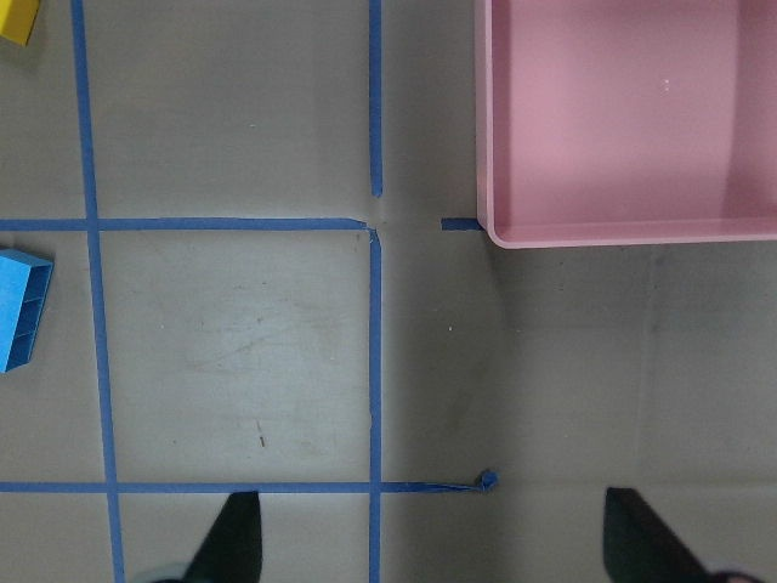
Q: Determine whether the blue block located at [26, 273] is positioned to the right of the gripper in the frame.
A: no
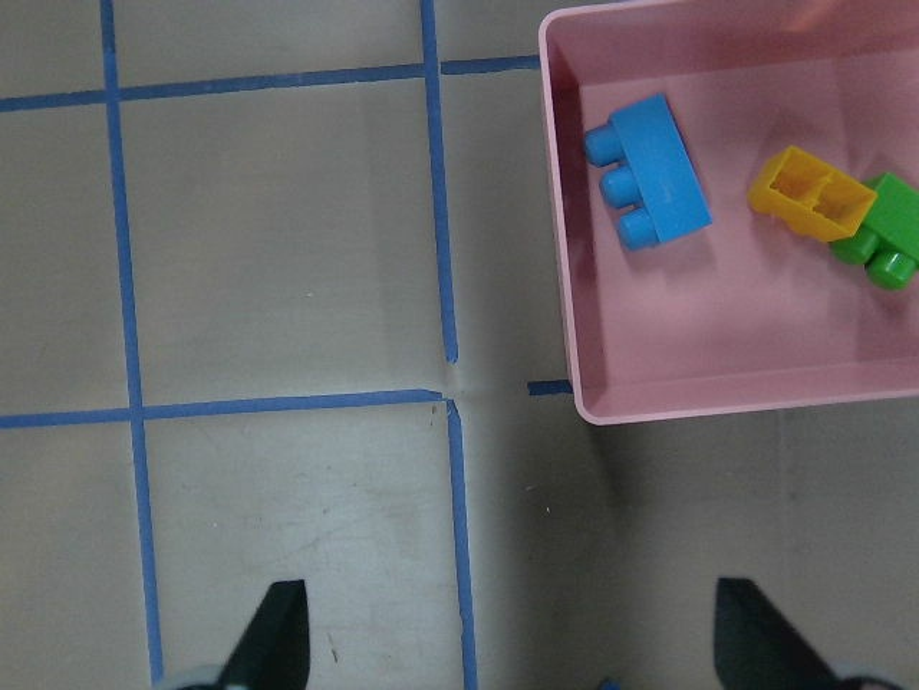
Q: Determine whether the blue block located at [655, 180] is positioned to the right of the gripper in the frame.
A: yes
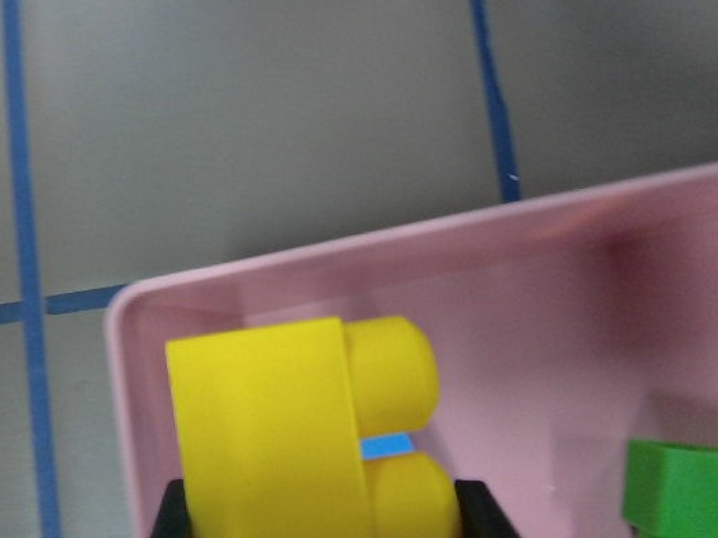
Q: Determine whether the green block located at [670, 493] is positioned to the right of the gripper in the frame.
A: yes
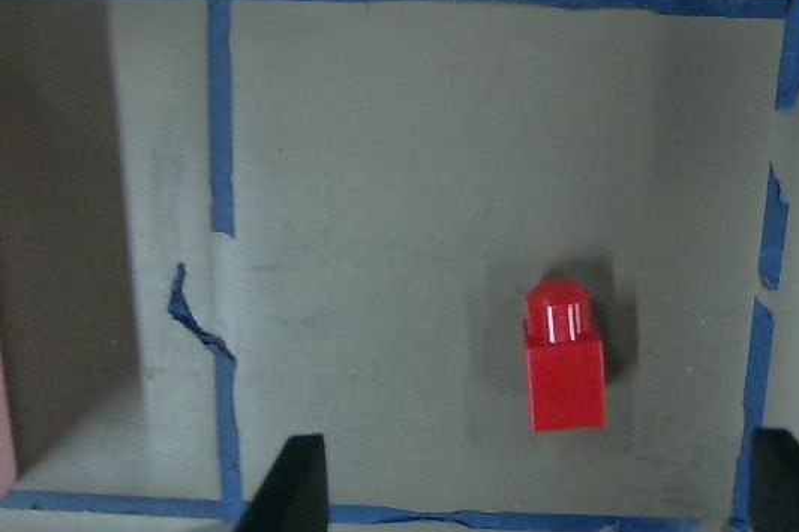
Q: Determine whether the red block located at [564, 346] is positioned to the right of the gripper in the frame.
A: yes
